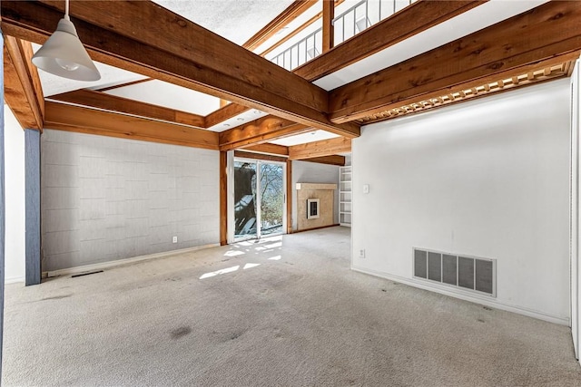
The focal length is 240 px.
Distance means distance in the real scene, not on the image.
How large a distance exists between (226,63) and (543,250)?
3.48 m

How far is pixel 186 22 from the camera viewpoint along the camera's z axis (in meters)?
1.75

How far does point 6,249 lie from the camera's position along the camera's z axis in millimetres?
3301

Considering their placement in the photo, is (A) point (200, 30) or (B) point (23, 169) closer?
(A) point (200, 30)

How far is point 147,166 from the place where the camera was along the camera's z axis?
4.45m

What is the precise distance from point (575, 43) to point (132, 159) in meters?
5.36

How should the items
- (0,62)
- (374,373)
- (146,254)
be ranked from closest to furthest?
(0,62) < (374,373) < (146,254)

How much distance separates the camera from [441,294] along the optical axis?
9.93 feet

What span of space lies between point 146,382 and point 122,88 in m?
4.00

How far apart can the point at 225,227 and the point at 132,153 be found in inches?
94.0

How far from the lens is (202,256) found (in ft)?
15.1

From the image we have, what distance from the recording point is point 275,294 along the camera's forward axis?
9.86 ft

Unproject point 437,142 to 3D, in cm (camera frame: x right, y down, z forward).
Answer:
(187, -65, 310)

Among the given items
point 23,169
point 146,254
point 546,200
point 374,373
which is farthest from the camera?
point 146,254

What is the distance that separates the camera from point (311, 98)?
2734mm

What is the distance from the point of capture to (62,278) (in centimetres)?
347

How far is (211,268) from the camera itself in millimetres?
3963

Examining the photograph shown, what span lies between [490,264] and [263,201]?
494 cm

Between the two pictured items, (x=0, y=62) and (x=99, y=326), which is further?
(x=99, y=326)

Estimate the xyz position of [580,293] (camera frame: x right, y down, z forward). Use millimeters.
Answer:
(2064, 710, 1733)

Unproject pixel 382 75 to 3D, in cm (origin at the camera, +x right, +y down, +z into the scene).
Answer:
(93, -119, 245)

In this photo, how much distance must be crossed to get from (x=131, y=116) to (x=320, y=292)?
166 inches

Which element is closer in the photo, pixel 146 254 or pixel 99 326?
pixel 99 326
